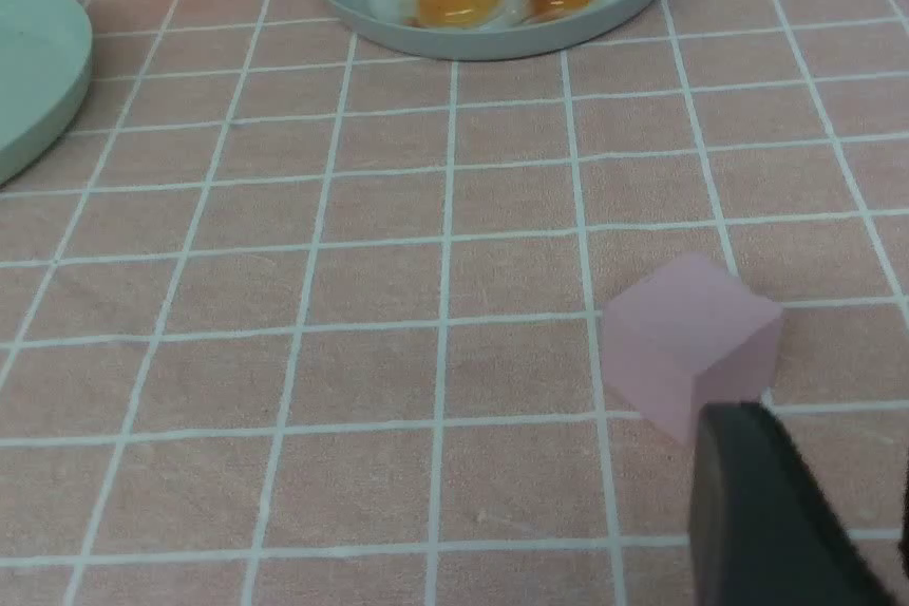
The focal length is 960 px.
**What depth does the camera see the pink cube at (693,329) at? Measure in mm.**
254 mm

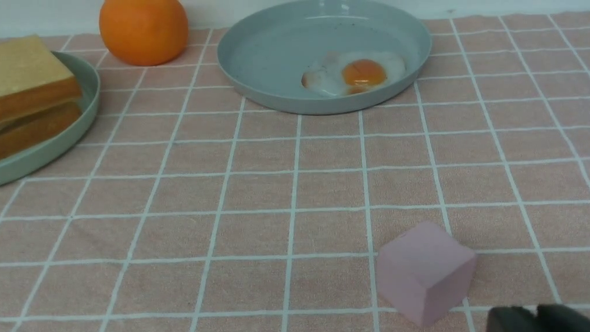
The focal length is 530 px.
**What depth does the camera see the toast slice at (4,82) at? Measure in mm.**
364 mm

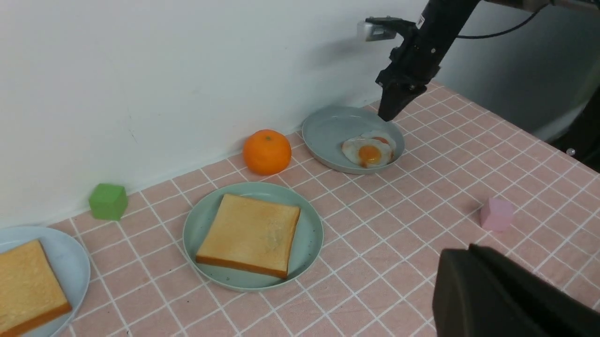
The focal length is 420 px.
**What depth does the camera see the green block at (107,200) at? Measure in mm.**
568 mm

